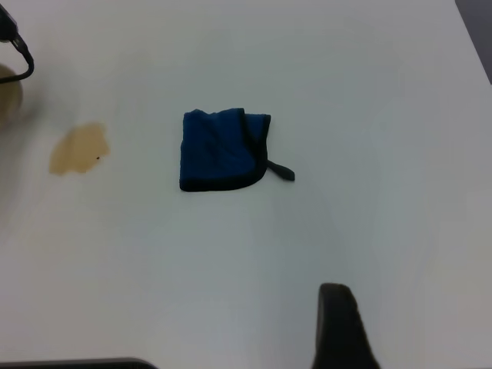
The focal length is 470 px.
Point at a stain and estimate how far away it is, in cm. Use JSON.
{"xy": [81, 149], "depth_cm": 59.8}
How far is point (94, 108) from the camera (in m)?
0.638
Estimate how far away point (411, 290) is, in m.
0.471
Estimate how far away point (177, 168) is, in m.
0.573
